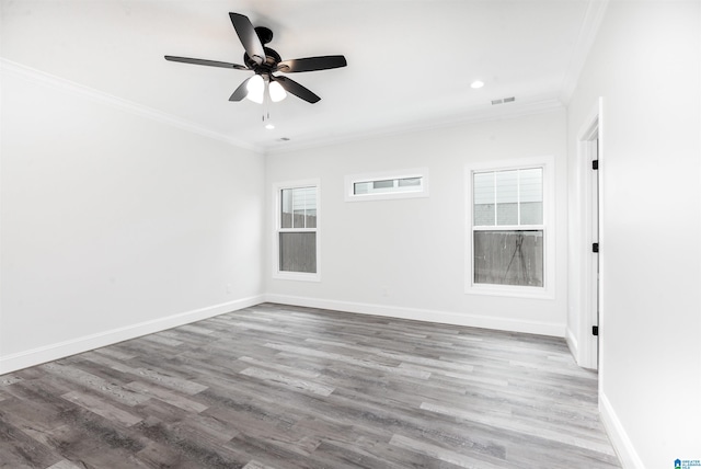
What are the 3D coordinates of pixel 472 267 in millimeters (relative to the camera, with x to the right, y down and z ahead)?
(1638, 448, 4379)

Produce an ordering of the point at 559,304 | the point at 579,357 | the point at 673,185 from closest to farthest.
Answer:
the point at 673,185, the point at 579,357, the point at 559,304

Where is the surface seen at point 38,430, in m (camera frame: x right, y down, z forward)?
(-2.01, 1.26, 2.11)

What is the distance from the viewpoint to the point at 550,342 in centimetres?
365

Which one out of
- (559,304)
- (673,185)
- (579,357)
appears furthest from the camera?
(559,304)

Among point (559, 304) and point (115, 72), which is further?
point (559, 304)

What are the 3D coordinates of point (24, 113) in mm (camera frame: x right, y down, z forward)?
(-3084, -1146, 3090)

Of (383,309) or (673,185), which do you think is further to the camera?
(383,309)

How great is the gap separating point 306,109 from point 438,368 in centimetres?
331

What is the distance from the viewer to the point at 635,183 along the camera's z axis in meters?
1.68

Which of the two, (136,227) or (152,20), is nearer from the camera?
(152,20)

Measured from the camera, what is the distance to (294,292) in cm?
573

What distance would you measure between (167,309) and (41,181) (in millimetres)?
2001

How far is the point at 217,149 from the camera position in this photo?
16.7ft

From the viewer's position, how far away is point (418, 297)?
4.67 m

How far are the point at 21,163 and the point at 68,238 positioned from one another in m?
0.79

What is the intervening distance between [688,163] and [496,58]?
2161 mm

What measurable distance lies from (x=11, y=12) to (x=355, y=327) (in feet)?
14.2

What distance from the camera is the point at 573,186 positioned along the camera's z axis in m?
3.38

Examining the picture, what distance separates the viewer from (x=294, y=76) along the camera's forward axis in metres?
3.23

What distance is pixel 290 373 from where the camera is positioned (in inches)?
115

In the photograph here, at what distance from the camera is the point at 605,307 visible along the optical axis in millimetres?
2180

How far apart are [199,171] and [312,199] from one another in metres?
1.83
